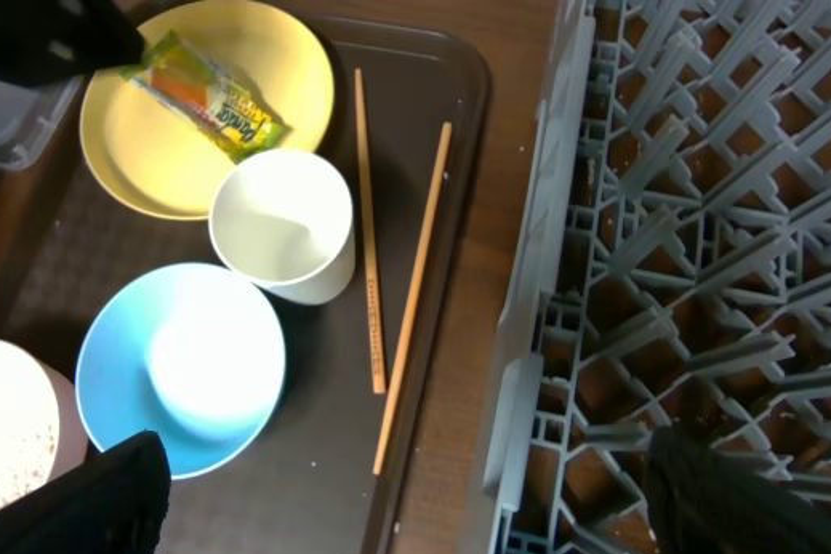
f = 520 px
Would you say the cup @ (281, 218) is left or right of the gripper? left
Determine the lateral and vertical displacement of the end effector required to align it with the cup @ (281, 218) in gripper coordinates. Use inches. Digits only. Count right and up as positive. [-2.9, -1.1]
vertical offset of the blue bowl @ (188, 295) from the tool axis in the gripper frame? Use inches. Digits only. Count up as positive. -2.7
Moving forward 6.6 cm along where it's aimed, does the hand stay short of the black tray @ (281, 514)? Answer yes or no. yes
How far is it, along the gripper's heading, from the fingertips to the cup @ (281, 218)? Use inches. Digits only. 9.8
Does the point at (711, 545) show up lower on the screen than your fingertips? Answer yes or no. yes
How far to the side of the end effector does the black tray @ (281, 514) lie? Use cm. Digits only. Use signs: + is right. -6.8
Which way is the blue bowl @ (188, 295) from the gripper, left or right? left
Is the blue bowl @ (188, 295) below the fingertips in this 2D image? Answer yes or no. no
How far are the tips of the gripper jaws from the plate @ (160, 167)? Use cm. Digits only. 35.2
